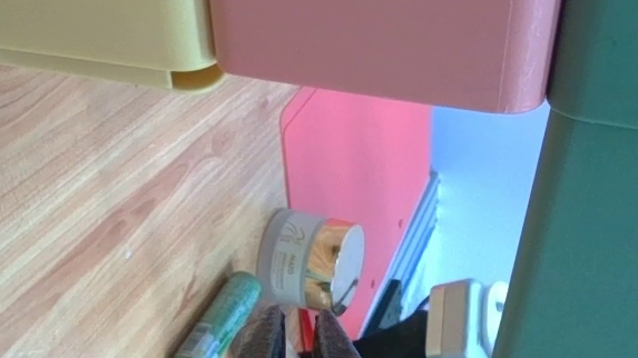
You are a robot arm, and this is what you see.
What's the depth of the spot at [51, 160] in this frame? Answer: 0.233 m.
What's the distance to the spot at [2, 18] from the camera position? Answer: 0.177 m.
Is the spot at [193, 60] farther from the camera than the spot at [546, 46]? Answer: Yes.
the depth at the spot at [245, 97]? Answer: 0.364 m.
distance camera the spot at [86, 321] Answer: 0.264 m.
